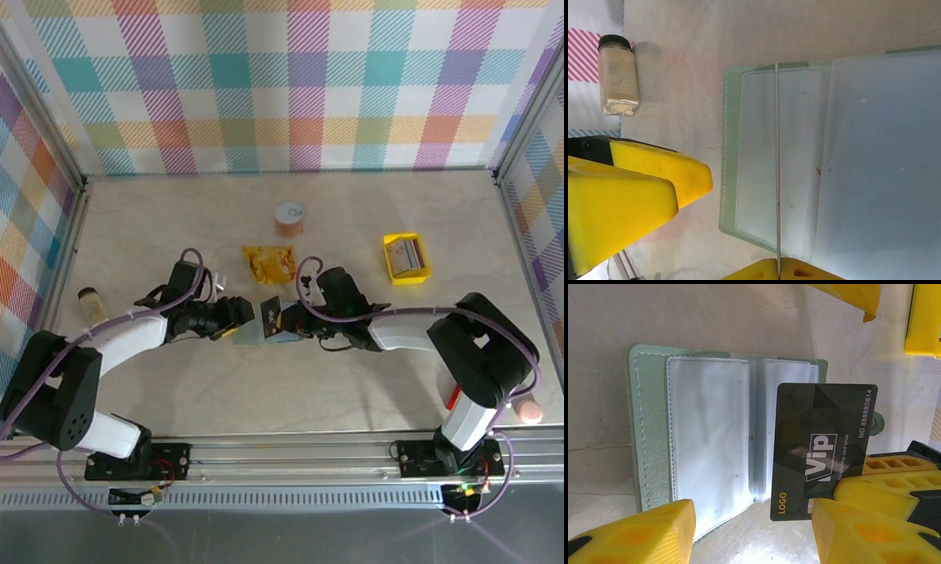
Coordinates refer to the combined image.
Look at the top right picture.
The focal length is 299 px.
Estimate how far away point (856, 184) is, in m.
0.123
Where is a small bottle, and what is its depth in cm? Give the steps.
Position in the image: (618, 75)
Edges: (616, 35), (621, 115)
Size in pixels = √((621 - 616)² + (115 - 35)²) = 80 px
Real size ≈ 11.1 cm
Depth = focal length × real size / size in pixels = 299 × 11.1 / 80 = 41.5 cm
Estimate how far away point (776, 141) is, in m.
0.163
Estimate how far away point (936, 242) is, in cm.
9.9
